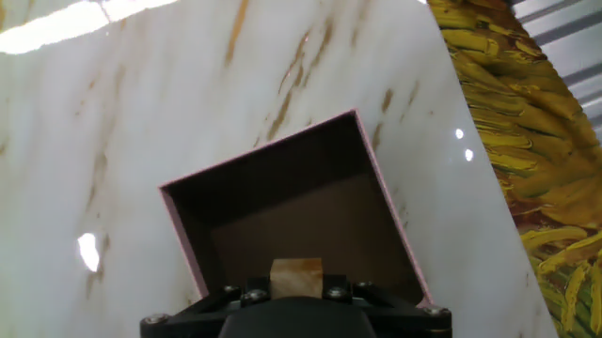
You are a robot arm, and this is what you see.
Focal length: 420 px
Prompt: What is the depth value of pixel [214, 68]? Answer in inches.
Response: I'd say 14 in.

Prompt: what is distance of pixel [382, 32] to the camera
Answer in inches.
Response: The depth is 14 in.

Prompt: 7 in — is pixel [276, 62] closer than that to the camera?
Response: No.

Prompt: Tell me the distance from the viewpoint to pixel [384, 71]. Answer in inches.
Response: It's 14 in away.

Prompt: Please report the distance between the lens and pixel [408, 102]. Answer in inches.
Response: Looks like 14 in.

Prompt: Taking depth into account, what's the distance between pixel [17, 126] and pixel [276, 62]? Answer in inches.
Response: They're about 9 in apart.

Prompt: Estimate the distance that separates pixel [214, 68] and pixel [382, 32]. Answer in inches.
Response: Roughly 6 in.

